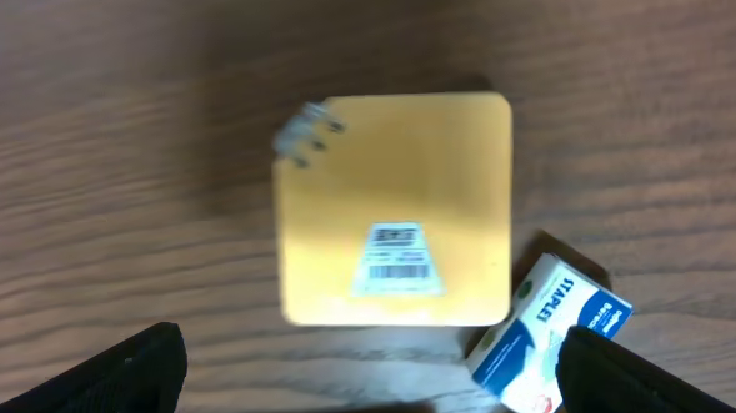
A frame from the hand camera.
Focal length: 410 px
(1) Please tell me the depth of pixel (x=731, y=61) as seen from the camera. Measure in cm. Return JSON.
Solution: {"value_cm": 13.6}
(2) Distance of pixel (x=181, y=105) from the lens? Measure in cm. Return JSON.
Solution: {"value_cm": 15.6}
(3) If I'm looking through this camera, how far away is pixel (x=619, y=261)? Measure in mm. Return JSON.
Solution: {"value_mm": 147}
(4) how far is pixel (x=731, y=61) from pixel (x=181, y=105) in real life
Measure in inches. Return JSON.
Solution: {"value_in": 7.7}
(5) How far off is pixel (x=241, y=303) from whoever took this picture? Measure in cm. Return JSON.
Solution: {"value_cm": 16.3}
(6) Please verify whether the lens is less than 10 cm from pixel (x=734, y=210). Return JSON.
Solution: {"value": false}
